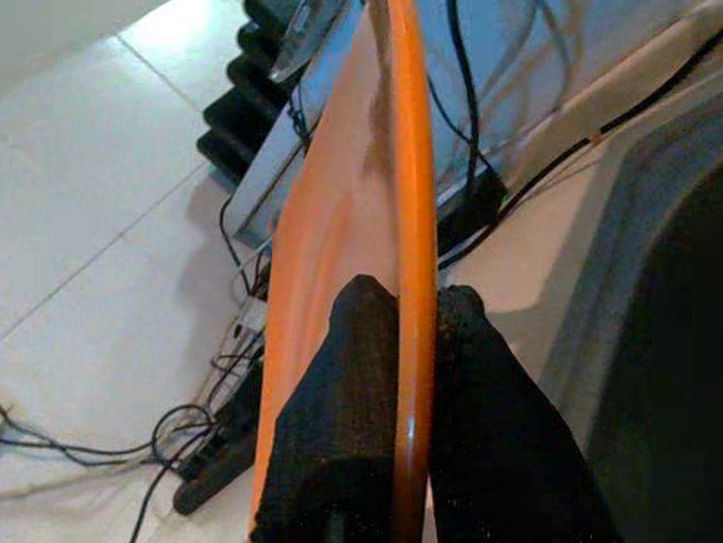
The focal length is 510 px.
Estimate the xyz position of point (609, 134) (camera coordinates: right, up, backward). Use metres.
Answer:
(0.187, 0.104, -0.371)

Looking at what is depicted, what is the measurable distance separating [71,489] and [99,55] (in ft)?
2.227

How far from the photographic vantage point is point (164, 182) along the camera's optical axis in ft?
2.710

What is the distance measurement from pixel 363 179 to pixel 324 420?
118 millimetres

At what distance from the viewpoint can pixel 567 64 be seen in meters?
0.390

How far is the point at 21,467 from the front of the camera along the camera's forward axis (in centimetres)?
64.0

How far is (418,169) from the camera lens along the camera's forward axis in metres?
0.072

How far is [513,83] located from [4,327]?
27.43 inches

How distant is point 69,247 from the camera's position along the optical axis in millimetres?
737

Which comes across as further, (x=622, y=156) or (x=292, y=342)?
(x=622, y=156)

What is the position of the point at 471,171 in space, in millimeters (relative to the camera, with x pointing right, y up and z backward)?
(99, 90, -448)

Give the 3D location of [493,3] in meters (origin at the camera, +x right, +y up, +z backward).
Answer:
(0.099, 0.202, -0.371)

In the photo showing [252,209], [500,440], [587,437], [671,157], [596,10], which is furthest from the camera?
[252,209]

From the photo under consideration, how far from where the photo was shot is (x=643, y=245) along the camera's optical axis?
25.7 cm

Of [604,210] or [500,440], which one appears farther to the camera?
[604,210]

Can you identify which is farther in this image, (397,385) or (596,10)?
(596,10)

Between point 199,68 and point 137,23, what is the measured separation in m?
0.124

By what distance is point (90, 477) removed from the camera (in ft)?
2.191

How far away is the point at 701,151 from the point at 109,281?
0.744 m

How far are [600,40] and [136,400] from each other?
70.6cm

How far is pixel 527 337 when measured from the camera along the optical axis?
0.280 metres

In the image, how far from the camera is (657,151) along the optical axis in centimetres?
30.0

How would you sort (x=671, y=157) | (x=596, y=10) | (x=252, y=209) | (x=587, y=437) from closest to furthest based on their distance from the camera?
(x=587, y=437)
(x=671, y=157)
(x=596, y=10)
(x=252, y=209)
